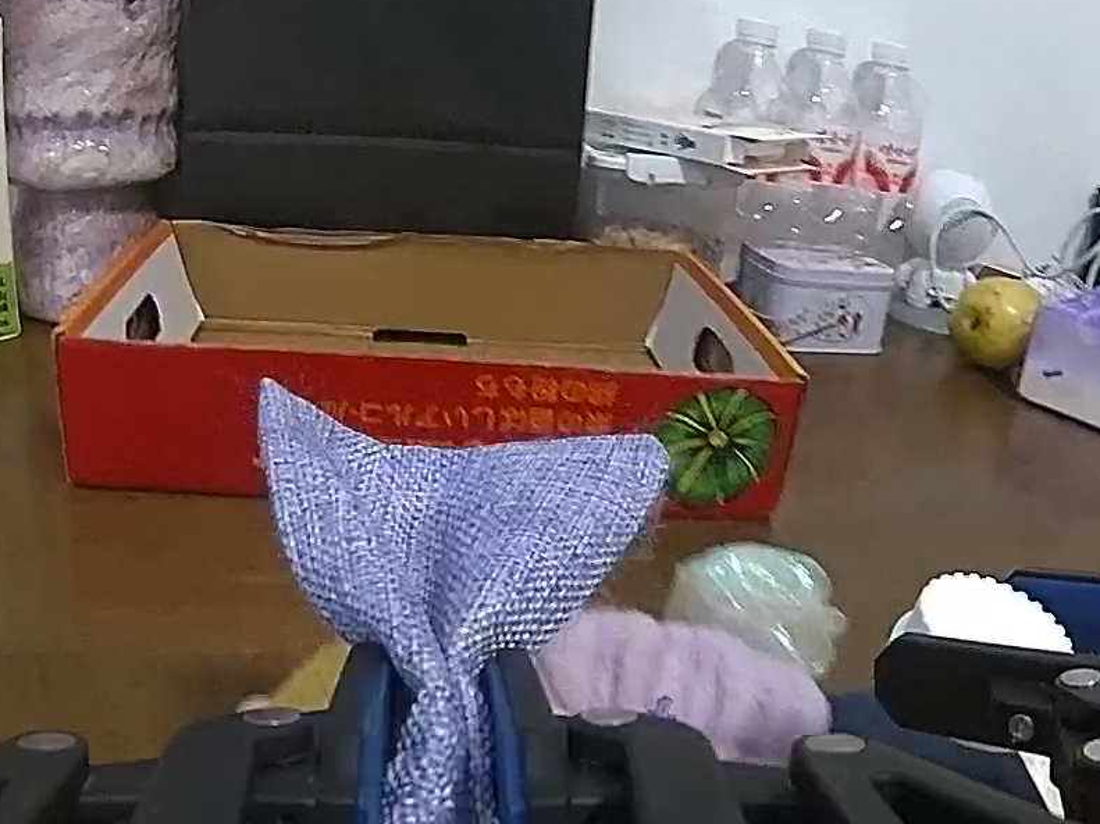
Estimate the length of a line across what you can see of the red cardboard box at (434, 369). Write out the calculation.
Actual size ≈ 32.0 cm
Edges: (56, 349), (802, 390)
Size in the image = √((802 − 56)² + (390 − 349)²) = 747 px
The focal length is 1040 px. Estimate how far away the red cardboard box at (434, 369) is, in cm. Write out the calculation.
Distance from the camera = focal length × actual size / size in the image = 1040 × 32.0 / 747 = 44.6 cm
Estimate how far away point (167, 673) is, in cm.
33.5
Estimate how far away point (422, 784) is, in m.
0.12
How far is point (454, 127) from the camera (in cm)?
63.2
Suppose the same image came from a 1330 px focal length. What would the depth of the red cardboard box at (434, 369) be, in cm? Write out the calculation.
Distance from the camera = focal length × actual size / size in the image = 1330 × 32.0 / 747 = 57.0 cm
